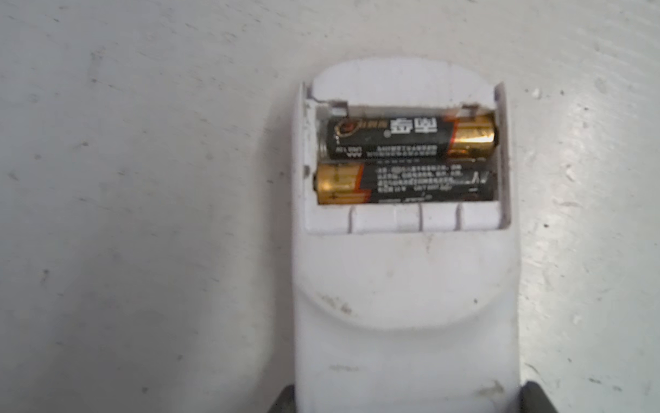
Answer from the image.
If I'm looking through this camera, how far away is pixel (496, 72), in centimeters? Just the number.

10.9

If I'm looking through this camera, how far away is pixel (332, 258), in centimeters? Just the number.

8.7

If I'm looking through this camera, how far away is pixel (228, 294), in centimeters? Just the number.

11.5

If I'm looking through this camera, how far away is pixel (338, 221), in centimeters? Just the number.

8.8

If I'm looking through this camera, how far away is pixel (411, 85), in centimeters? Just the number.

9.1

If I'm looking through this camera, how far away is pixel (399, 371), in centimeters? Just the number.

8.5

